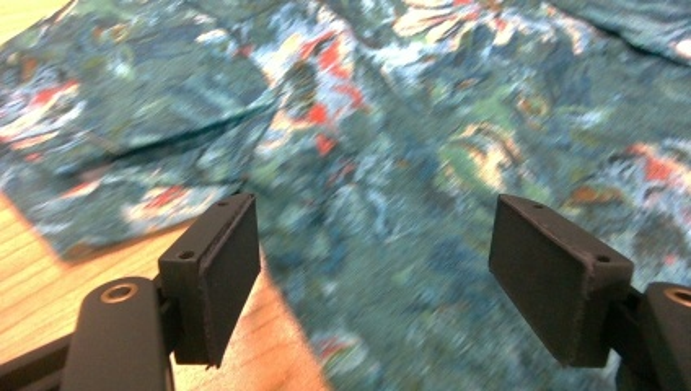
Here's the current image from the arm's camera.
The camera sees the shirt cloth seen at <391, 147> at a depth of 130mm.
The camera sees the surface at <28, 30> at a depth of 181mm.
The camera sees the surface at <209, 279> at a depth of 67mm.
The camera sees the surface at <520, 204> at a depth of 85mm.
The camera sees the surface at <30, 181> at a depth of 134mm.
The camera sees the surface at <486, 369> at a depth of 102mm.
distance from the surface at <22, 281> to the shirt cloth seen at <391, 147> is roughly 131mm
